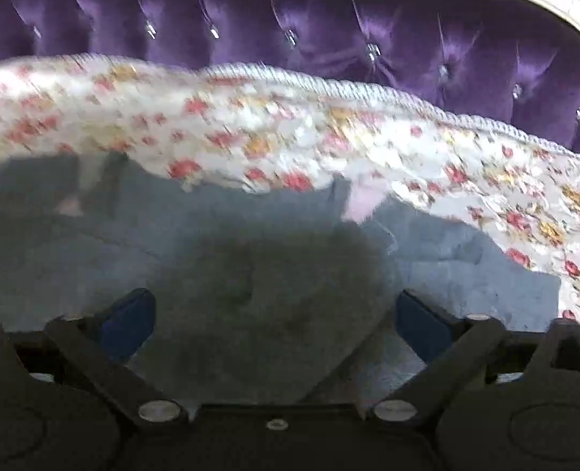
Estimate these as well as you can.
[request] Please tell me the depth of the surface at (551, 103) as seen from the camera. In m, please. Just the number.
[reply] 0.381
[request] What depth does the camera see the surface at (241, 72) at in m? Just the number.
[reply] 0.421
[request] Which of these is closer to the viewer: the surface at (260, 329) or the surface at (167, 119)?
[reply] surface at (260, 329)
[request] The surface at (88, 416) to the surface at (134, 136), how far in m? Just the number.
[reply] 0.289
